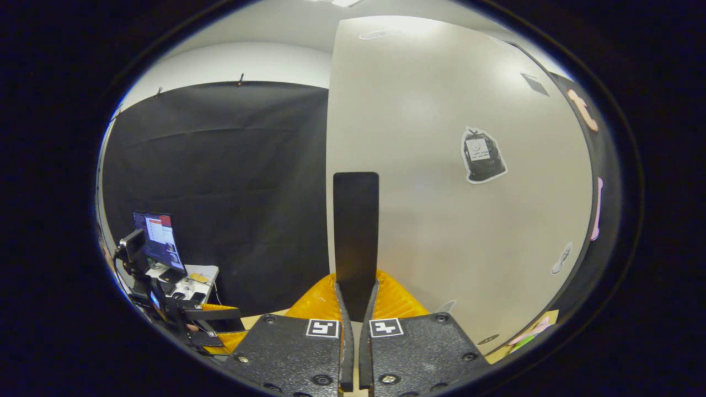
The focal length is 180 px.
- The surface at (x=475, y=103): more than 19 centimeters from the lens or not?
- no
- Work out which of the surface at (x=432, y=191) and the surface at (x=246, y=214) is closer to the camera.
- the surface at (x=432, y=191)
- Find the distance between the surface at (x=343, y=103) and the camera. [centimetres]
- roughly 15.9 centimeters
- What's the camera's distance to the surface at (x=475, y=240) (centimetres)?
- roughly 11.1 centimeters
